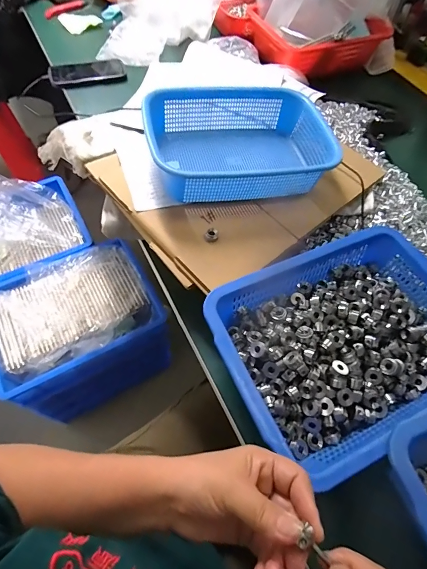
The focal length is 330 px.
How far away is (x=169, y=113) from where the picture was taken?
0.549 meters

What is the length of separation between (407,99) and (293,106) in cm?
46.1

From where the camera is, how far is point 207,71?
28.26 inches

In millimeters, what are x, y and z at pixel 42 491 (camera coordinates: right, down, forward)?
(-146, 177, 284)

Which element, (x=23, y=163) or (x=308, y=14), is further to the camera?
(x=23, y=163)

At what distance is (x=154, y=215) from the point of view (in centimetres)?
48.3

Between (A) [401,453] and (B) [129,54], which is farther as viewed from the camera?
(B) [129,54]

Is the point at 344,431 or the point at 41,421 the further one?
the point at 41,421

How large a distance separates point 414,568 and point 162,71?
0.903 meters

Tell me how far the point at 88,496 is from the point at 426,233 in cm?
61.7

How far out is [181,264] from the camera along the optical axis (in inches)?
17.81

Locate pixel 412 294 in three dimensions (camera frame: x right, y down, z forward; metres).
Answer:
(0.278, 0.013, 0.464)

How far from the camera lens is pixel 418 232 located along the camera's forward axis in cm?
57.1

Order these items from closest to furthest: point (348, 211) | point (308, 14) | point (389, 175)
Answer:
1. point (348, 211)
2. point (389, 175)
3. point (308, 14)

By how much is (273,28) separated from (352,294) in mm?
720

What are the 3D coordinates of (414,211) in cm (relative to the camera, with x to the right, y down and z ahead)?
(36.0, -13.1, 59.6)

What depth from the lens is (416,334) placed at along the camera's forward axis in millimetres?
413

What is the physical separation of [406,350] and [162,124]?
1.634 ft

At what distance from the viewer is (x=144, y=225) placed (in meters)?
0.473

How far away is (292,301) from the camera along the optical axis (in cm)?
44.6

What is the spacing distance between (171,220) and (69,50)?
2.222 feet

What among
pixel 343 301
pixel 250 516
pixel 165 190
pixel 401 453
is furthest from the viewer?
pixel 165 190

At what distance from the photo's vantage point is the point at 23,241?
0.889 metres
